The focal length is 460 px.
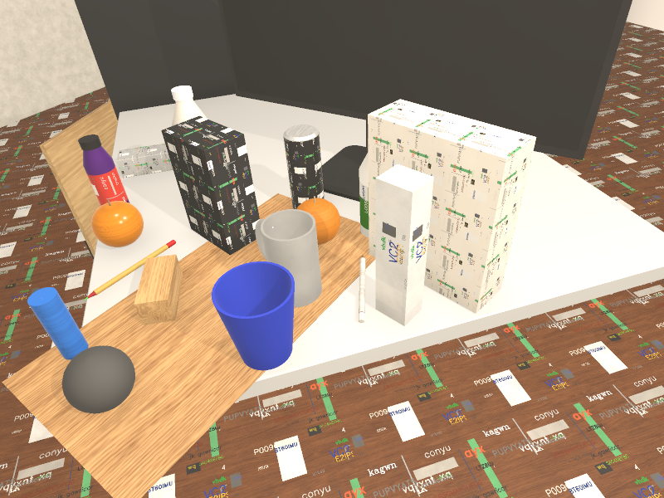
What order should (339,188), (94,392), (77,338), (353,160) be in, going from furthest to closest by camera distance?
(353,160), (339,188), (77,338), (94,392)

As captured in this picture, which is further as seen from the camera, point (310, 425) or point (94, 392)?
point (310, 425)

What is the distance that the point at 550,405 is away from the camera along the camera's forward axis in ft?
4.695

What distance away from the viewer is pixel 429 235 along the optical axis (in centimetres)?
54.7

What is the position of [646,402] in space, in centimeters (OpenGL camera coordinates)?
(97.0, -47.5, -141.9)

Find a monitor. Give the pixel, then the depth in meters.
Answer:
(430, 63), 0.655 meters

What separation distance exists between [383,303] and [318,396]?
104.5 centimetres

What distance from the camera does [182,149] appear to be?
0.610m

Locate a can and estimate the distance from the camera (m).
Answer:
(304, 163), 0.683 m

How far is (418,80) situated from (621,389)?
131.1cm

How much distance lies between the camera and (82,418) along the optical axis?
473 mm

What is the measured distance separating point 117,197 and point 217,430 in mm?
931

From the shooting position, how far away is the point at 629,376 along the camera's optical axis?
1.496 metres

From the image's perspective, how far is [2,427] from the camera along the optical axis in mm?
1481

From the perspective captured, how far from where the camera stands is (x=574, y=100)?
58.3 centimetres

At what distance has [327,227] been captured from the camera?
2.108 feet

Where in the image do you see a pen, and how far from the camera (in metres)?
[362, 290], 0.586 metres

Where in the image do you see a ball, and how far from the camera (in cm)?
[98,379], 44.0 cm

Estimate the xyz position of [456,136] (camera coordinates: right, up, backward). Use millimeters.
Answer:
(127, 114, -467)

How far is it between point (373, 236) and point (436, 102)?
230mm

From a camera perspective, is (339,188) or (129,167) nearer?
(339,188)
